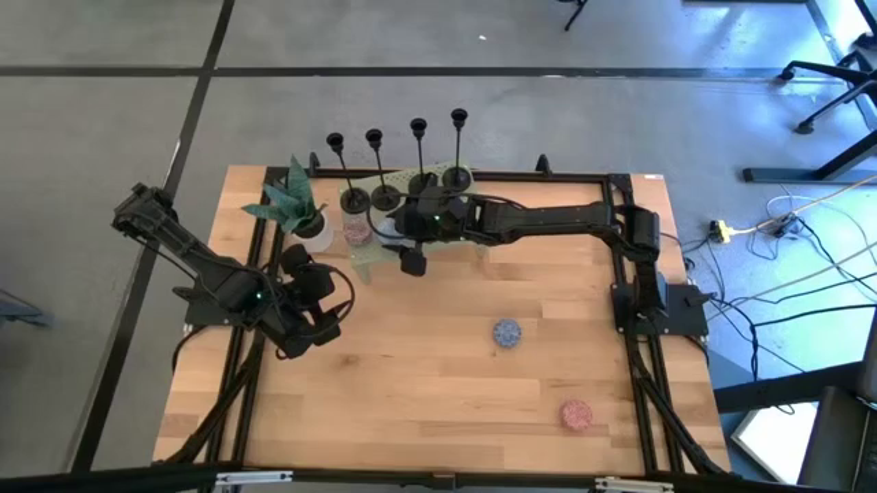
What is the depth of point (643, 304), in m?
0.925
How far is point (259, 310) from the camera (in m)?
0.669
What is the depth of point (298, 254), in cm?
79.7
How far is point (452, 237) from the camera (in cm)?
83.5
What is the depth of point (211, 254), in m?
0.666
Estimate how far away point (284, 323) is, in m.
0.655
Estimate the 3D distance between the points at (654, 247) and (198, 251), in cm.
71.7
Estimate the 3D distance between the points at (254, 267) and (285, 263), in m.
0.133
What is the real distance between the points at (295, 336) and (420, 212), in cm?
31.9
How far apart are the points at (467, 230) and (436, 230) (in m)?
0.086
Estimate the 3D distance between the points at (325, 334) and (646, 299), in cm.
64.6
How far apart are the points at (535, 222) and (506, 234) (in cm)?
5.5
